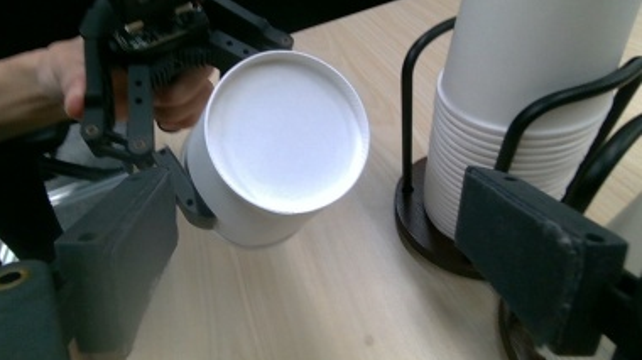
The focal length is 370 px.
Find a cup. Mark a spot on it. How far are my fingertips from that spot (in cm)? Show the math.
Where the fingertips would meet: pixel (312, 183), depth ≈ 11.2 cm
Cup: pixel (279, 137), depth ≈ 11.5 cm
Ahead = object depth - fingertip depth = 11.5 - 11.2 = 0.3 cm
Right of the fingertips ≈ -1.0 cm
Down from the fingertips ≈ -1.4 cm
Straight-line distance = sqrt(ahead^2 + right^2 + down^2) = sqrt(0.3^2 + (-1.0)^2 + (-1.4)^2) = 1.7 cm
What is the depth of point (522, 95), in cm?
15.2
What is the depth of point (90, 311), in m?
0.064
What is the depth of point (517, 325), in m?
0.195
